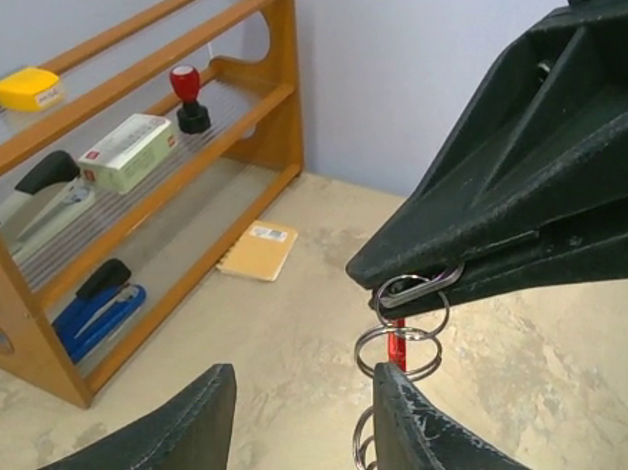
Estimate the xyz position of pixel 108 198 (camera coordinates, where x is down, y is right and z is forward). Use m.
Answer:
(-0.040, -0.229, 0.635)

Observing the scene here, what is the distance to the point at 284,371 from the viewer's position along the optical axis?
2.054 ft

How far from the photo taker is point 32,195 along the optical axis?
0.560m

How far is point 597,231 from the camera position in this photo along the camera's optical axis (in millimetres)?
114

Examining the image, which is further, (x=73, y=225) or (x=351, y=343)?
(x=351, y=343)

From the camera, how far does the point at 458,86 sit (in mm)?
760

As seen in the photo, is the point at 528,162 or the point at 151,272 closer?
the point at 528,162

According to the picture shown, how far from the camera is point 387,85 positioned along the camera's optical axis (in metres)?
0.813

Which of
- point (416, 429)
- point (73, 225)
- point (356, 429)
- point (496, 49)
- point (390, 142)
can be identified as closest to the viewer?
point (416, 429)

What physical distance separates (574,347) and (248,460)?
0.393 metres

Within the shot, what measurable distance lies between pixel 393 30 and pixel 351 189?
0.241 metres

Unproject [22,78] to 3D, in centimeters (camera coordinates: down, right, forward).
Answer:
(-13.6, -25.3, 50.3)

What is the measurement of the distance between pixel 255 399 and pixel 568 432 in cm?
33.1

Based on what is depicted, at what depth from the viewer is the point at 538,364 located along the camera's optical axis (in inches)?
24.28

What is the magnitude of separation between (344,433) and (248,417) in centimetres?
10.4

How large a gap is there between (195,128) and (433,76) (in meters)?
0.326

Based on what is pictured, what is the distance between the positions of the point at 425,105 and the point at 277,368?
1.400 feet

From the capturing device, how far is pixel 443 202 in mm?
139

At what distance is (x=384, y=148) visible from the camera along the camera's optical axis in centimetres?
87.9

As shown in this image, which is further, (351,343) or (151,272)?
(151,272)

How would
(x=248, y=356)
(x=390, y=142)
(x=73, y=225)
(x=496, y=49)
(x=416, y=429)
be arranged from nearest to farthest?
(x=416, y=429) < (x=73, y=225) < (x=248, y=356) < (x=496, y=49) < (x=390, y=142)

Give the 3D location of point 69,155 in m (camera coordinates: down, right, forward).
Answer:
(-0.082, -0.254, 0.595)

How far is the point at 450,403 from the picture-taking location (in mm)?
584
